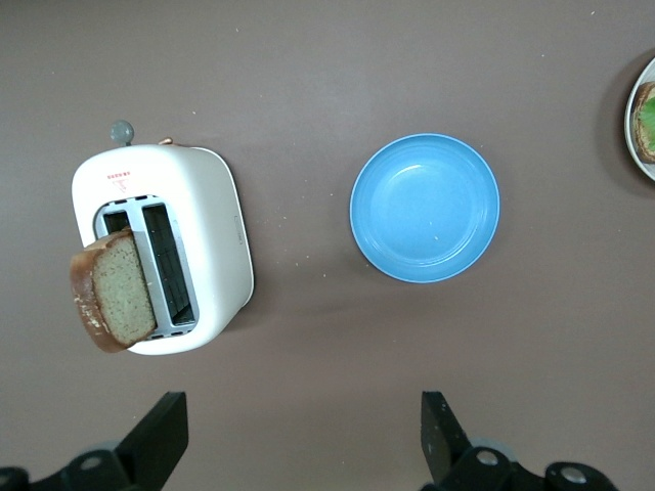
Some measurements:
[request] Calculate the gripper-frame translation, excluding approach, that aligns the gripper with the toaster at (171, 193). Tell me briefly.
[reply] Approximately 5.9 inches to the left and 3.8 inches up.
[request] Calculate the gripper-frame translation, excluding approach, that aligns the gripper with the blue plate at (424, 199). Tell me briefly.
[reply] Approximately 5.4 inches to the right and 3.8 inches up.
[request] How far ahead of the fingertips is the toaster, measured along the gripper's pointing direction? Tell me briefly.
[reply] 9.4 inches forward.
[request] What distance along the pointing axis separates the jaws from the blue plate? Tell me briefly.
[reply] The blue plate: 15.2 inches.
